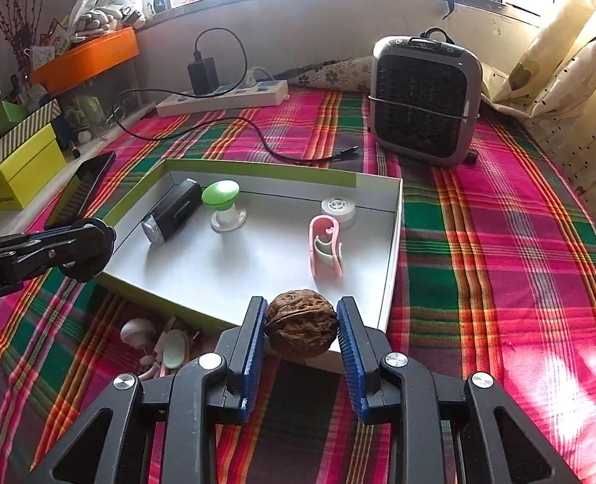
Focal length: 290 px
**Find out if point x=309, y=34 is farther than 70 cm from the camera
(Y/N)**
N

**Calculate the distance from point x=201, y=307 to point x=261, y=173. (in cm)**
My estimate is 12.9 cm.

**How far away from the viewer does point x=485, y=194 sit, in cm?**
Estimated at 24.9 cm.

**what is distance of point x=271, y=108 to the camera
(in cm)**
It's 43.6 cm away.

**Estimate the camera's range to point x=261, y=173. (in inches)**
10.0 in or so.

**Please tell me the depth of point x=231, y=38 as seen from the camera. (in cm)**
It's roughly 47.6 cm from the lens.

